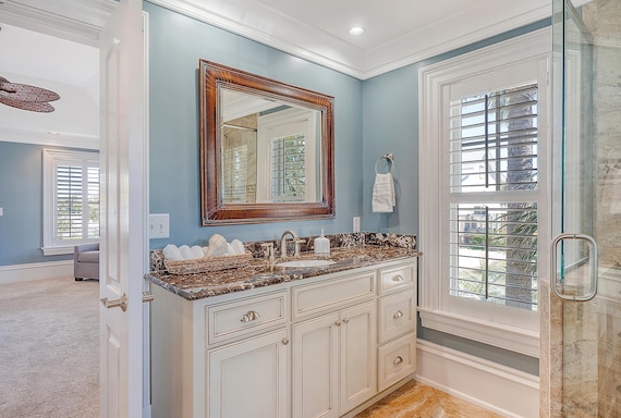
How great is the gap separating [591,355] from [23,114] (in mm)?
7132

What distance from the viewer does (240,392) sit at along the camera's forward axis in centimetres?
154

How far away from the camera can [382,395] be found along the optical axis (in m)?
2.27

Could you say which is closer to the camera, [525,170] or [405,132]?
[525,170]

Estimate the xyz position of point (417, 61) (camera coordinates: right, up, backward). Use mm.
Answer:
(793, 1088, -2578)

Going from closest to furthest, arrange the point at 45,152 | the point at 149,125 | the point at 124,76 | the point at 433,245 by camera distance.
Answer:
the point at 124,76
the point at 149,125
the point at 433,245
the point at 45,152

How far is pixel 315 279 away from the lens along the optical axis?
1.83 metres

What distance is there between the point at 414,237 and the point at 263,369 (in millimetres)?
1476

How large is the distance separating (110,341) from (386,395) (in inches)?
67.2

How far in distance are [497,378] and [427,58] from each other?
2201mm

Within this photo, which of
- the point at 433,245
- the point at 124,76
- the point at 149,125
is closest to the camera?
the point at 124,76

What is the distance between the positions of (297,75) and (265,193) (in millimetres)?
901

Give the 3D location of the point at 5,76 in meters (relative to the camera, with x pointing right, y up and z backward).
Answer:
(-3.71, 1.62, -4.41)

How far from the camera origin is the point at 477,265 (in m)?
2.28

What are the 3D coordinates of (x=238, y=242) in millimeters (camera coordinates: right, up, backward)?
(-416, -192, -2048)

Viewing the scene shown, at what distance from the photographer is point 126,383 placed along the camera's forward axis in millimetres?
1299

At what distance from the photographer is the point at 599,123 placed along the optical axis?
1.48 metres

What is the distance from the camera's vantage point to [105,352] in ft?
5.21

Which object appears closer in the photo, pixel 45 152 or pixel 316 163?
pixel 316 163

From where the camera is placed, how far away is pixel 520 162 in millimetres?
2081

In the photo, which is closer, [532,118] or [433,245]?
[532,118]

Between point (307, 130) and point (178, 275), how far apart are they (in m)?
1.40

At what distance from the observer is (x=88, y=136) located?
246 inches
